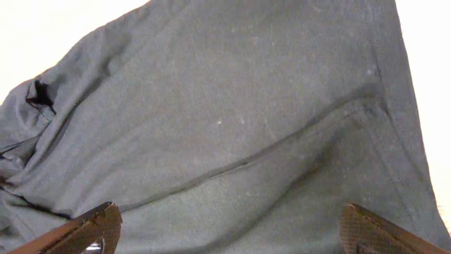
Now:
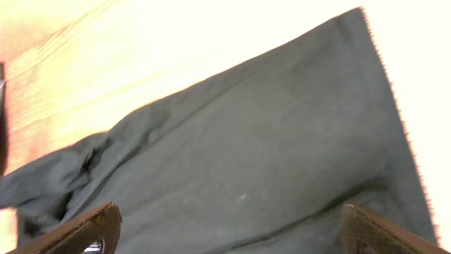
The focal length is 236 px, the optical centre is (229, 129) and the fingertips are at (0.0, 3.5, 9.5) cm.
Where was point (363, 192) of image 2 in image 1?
[349, 103]
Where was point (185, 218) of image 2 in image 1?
[159, 150]
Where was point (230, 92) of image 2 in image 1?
[198, 2]
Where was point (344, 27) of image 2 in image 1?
out of view
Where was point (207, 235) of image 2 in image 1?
[183, 166]
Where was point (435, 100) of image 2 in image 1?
out of view
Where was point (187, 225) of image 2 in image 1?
[162, 158]
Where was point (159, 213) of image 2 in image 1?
[131, 148]
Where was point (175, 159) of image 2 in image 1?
[141, 88]
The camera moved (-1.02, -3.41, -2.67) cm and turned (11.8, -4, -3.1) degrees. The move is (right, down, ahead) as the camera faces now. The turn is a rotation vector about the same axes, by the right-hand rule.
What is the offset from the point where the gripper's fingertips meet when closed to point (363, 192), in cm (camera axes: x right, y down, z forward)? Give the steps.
In image 1: (349, 103)
Lens distortion: small
Without the rotation = (349, 103) rotated by (-11.8, 4, 3.1) degrees = (371, 159)
Shift in y = 159 − 192 = -33 px
Pixels from centre = 159 − 129 = 30 px
Depth = (focal length × move down − pixels from centre × move ahead) / shift = (236 × (-3.41) − 30 × (-2.67)) / (-33) = (-804.76 − (-80.1)) / (-33) = -724.66 / (-33) = 22.0 cm
Right of the camera = (x − centre x) × depth / focal length = (363 − 229) × 22.0 / 236 = 12.5 cm
Down from the camera = (y − centre y) × depth / focal length = (192 − 129) × 22.0 / 236 = 5.9 cm
From the fingertips = (right, down, depth) − fingertips = (12.5, 5.9, 22.0) − (0.0, 3.5, 9.5) = (12.5, 2.4, 12.5) cm
Would closing now pinch that exact spot? no
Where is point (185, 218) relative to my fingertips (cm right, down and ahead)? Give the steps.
In image 1: (159, 150)
Lens distortion: small
Without the rotation = (159, 150) rotated by (-11.8, 4, 3.1) degrees = (172, 196)
Shift in y = 196 − 218 = -22 px
Pixels from centre = 196 − 129 = 67 px
Depth = (focal length × move down − pixels from centre × move ahead) / shift = (236 × (-3.41) − 67 × (-2.67)) / (-22) = (-804.76 − (-178.89)) / (-22) = -625.87 / (-22) = 28.4 cm
Right of the camera = (x − centre x) × depth / focal length = (185 − 229) × 28.4 / 236 = -5.3 cm
Down from the camera = (y − centre y) × depth / focal length = (218 − 129) × 28.4 / 236 = 10.7 cm
From the fingertips = (right, down, depth) − fingertips = (-5.3, 10.7, 28.4) − (0.0, 3.5, 9.5) = (-5.3, 7.2, 18.9) cm
Would closing now pinch that exact spot? no
